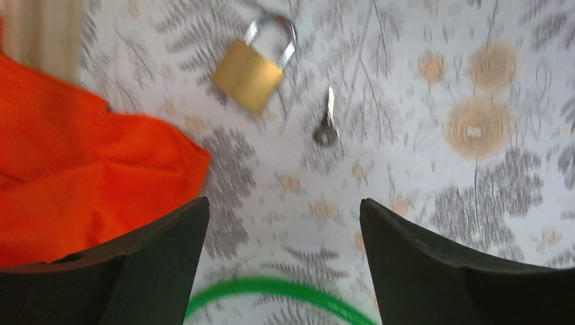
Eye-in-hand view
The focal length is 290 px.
- Check whether the end effector's approach axis comes within 0.023 meters of the small silver key seen at (326, 135).
= no
- Check whether the end effector's approach axis comes within 0.05 meters of the brass padlock seen at (248, 76).
= yes
- How far should the end effector advance along its axis to be level with the brass padlock seen at (248, 76)? In metres, please.
= 0.107
